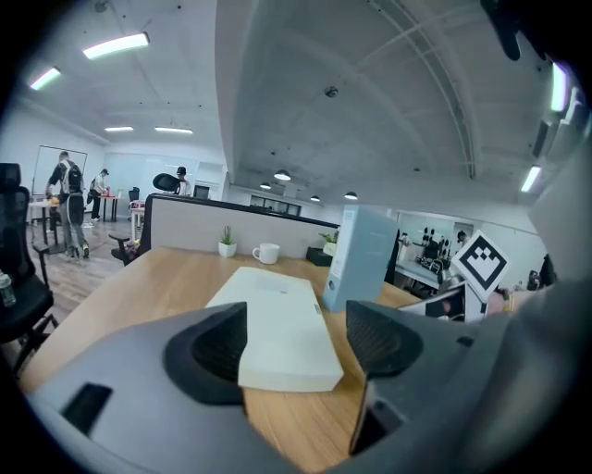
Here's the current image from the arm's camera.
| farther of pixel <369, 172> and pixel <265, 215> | Pixel <369, 172>. |
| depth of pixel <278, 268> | 649mm. |
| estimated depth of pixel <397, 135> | 2472mm. |
